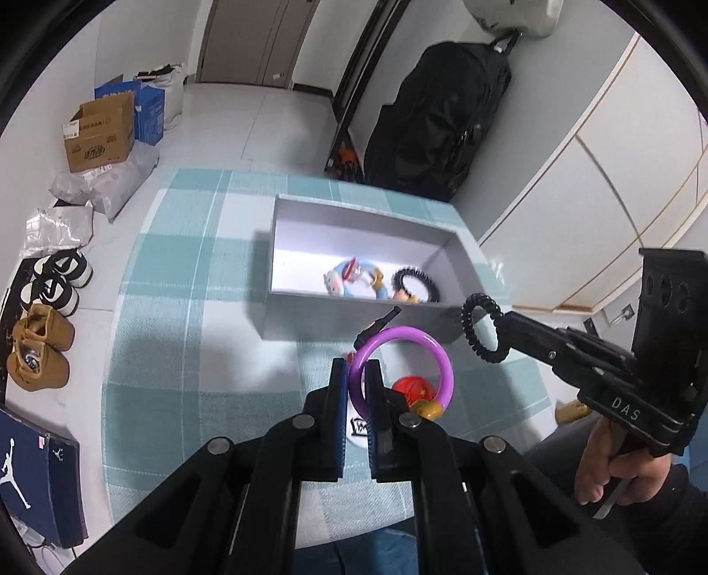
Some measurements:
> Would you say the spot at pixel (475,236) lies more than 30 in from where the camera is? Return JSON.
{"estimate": false}
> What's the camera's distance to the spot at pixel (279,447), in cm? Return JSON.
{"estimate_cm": 6.6}
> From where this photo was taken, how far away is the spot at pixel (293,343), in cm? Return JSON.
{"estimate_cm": 20.3}
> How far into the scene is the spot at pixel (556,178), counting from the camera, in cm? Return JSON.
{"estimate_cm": 37.2}
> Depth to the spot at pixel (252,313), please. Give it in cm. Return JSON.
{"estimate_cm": 20.4}
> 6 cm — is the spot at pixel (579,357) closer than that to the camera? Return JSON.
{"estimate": false}
